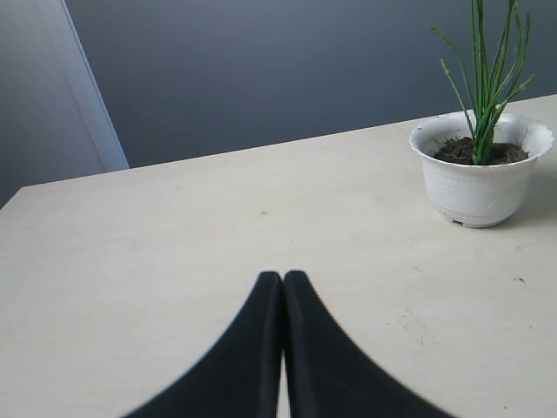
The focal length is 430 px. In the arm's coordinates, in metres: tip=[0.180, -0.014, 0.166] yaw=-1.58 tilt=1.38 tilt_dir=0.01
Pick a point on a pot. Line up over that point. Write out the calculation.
Pot: pixel (479, 171)
Spot straight below the gripper: below the picture
Gap right in the picture ≈ 0.177 m
Gap up in the picture ≈ 0.276 m
Picture right, in the arm's axes = (cos(yaw), sin(yaw)) = (cos(-1.58), sin(-1.58)) = (-0.009, -1.000)
Picture up, in the arm's axes = (-sin(yaw), cos(yaw)) = (1.000, -0.009)
Move = gap right * picture right + gap up * picture up = 0.177 * (-0.009, -1.000) + 0.276 * (1.000, -0.009) = (0.274, -0.179) m
Goal = tip + move = (0.180, -0.014) + (0.274, -0.179) = (0.454, -0.193) m
Distance to move = sqrt(0.274^2 + (-0.179)^2) = 0.327 m
Already lined up (within 0.02 m)? 0.327 >= 0.02, so no
